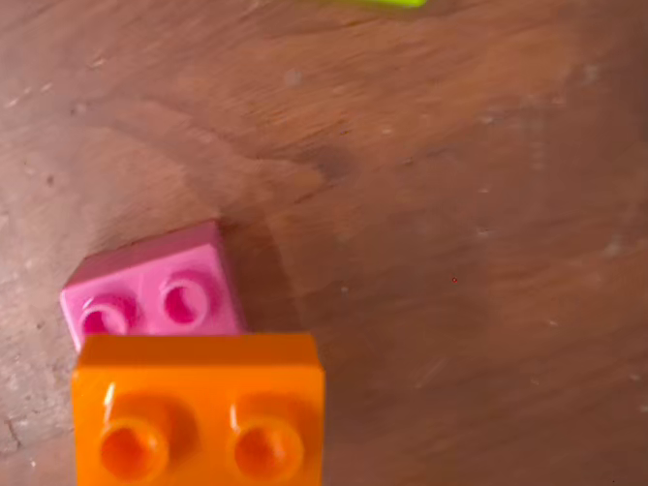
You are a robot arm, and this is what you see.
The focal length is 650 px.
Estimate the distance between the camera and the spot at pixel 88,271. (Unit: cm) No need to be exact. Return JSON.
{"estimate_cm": 13}

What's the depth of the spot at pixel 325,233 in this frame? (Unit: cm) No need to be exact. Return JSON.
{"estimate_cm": 14}

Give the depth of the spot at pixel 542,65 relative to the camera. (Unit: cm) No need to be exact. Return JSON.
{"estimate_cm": 14}

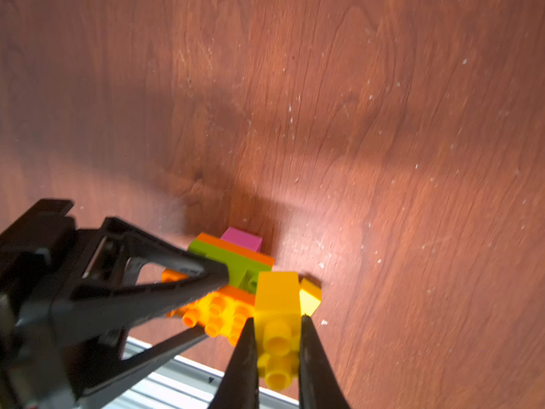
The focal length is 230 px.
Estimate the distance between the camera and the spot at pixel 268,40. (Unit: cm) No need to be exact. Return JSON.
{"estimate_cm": 16}

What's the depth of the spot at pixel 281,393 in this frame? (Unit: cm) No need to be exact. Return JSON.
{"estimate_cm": 7}

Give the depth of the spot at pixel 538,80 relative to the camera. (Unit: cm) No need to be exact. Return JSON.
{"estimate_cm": 13}

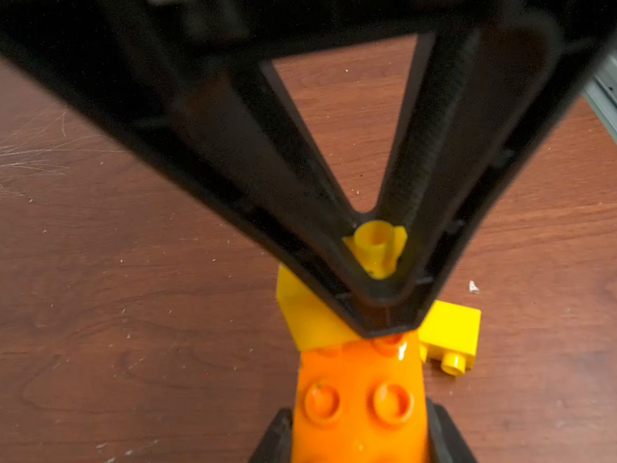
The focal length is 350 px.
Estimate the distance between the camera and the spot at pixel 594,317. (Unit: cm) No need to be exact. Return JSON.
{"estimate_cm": 14}

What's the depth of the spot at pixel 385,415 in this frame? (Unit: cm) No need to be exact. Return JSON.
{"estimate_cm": 8}

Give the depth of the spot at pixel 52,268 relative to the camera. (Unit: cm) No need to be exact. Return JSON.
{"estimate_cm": 25}

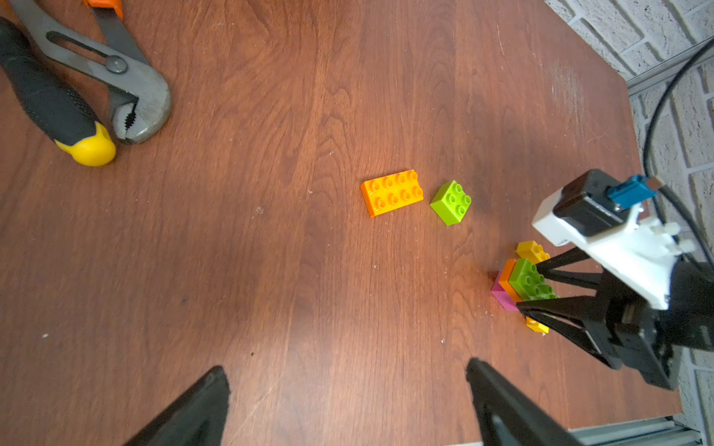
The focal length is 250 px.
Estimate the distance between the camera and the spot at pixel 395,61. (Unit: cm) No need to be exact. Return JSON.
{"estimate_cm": 29}

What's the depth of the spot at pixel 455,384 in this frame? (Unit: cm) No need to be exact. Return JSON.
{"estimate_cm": 25}

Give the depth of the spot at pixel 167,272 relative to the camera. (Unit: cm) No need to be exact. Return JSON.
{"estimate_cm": 17}

